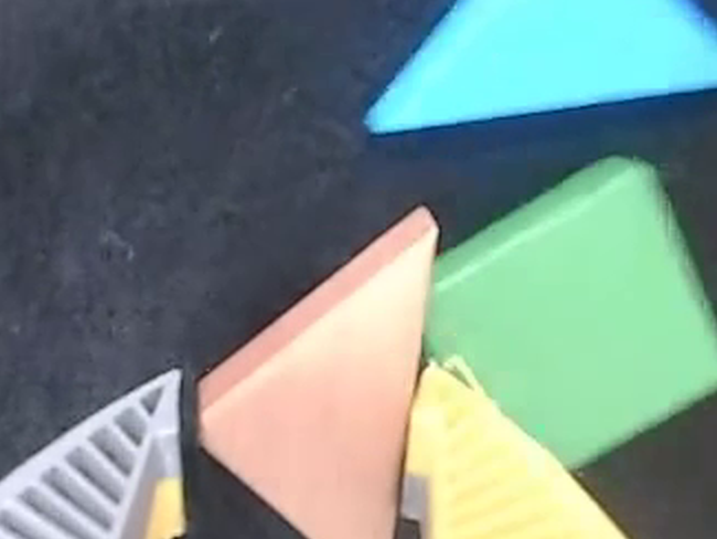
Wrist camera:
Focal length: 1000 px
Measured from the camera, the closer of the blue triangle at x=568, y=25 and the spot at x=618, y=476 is the blue triangle at x=568, y=25.
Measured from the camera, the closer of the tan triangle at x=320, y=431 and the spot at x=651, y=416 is the tan triangle at x=320, y=431.
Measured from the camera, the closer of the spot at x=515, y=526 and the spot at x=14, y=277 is the spot at x=515, y=526.
